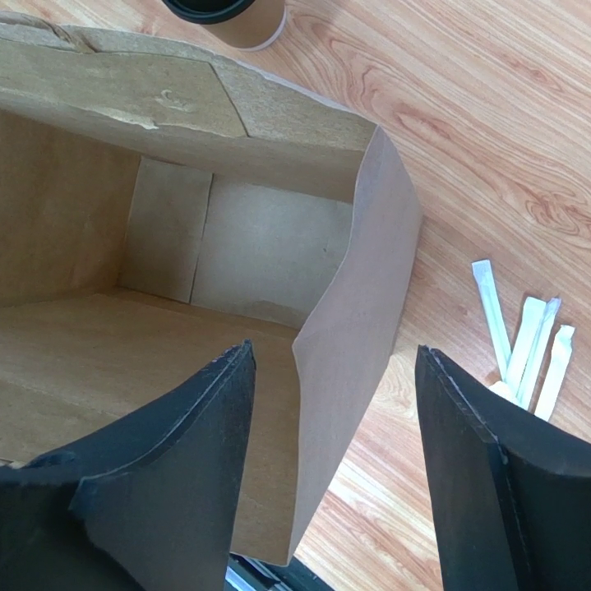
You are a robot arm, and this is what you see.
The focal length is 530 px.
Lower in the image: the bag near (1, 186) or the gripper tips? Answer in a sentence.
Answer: In the image, the gripper tips appear lower than the bag near (1, 186).
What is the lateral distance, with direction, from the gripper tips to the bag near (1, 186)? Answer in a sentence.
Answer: With respect to the gripper tips, the lateral displacement of the bag near (1, 186) is 21.3 centimeters left.
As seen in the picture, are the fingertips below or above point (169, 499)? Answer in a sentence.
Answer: The fingertips appear above point (169, 499) in the picture.
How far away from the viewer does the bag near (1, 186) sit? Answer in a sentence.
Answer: The z-distance from the camera to the bag near (1, 186) is 33.6 centimeters.
